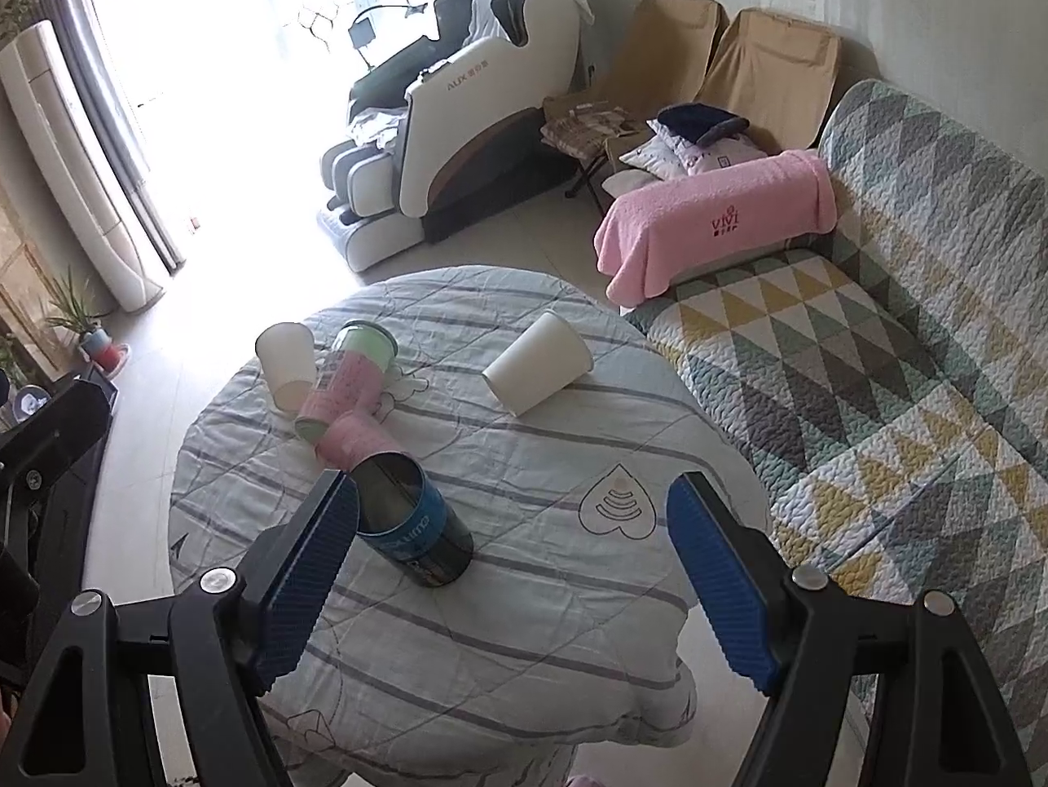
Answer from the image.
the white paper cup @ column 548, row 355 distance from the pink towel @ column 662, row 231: 61.8 centimeters
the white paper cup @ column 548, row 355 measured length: 9.2 centimeters
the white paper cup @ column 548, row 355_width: 6.0 centimeters
